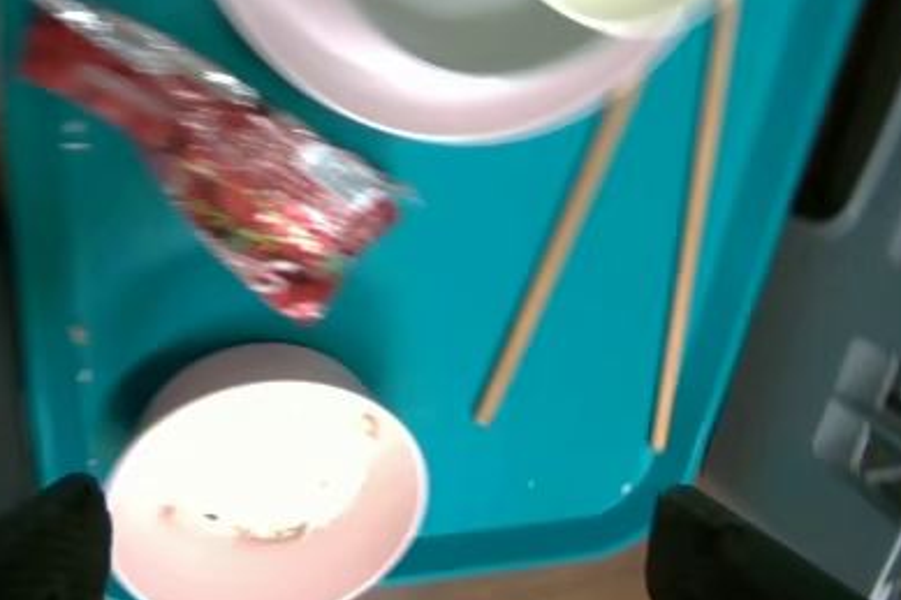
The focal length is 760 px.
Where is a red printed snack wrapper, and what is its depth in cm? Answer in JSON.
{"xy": [283, 200], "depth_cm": 25.9}
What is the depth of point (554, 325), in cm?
33.4
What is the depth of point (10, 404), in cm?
28.5
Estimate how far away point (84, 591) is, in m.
0.089
